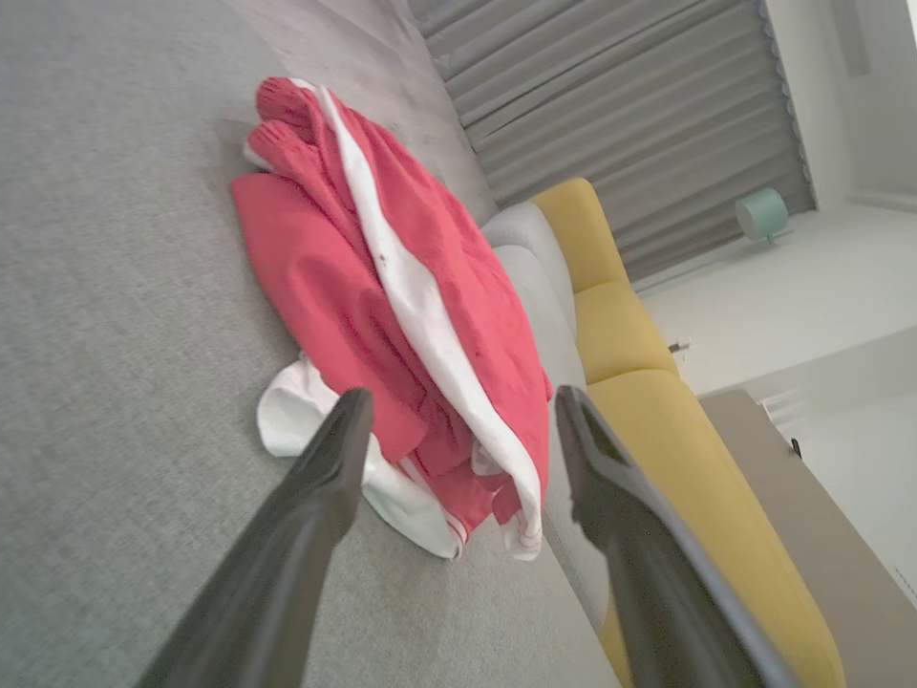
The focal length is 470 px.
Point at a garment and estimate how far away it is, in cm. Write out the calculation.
Position in the image: (407, 321)
Opposite edges: (258, 92), (540, 512)
Span in pixels = √((540 - 258)² + (512 - 92)²) = 506 px
Real span ≈ 26.2 cm
Depth = focal length · real span / span in pixels = 470 · 26.2 / 506 = 24.3 cm
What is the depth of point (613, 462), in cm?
8.3
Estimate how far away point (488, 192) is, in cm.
328.4
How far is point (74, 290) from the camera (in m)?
0.14
